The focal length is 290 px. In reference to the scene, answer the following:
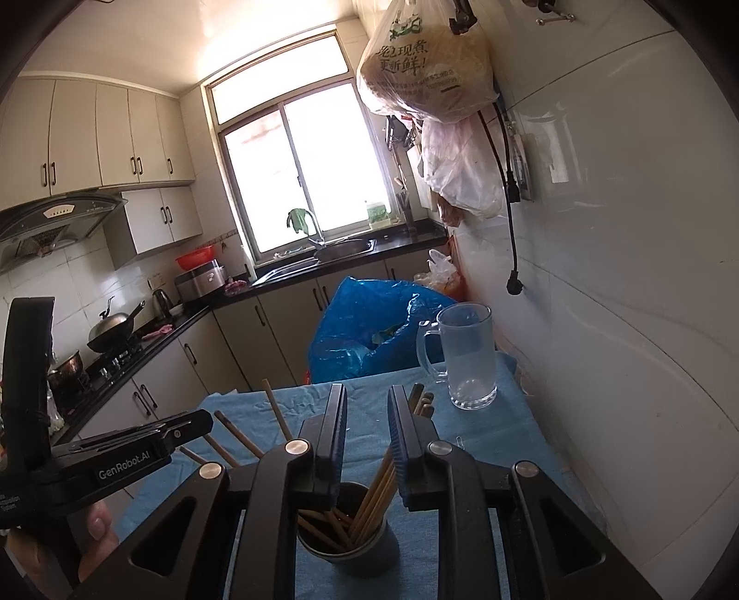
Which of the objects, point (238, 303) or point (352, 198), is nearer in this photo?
point (238, 303)

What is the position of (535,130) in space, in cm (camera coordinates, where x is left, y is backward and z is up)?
(-25.7, -29.4, 28.4)

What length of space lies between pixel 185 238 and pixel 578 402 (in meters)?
2.286

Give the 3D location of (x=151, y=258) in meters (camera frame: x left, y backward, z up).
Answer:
(1.587, -1.644, 0.462)

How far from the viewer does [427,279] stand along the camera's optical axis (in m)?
1.209

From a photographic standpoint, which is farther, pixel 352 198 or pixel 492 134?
pixel 352 198

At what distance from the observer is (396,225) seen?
5.998 feet

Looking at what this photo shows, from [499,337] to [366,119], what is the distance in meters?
1.667

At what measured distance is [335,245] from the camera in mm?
1594

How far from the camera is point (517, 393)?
396 mm

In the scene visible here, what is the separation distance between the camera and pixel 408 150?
146.9cm

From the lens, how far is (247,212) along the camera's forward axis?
6.479ft

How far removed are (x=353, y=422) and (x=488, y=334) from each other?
0.261m

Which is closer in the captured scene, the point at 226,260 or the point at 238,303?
the point at 238,303

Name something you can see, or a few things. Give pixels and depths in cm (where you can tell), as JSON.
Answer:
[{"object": "clear glass handled mug", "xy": [467, 358]}, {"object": "small dark grey cylindrical cup", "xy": [349, 543], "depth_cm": 19.9}]

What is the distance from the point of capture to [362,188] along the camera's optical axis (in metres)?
1.837

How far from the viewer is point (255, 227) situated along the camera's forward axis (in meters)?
2.028

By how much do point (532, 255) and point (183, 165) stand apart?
229.6 centimetres
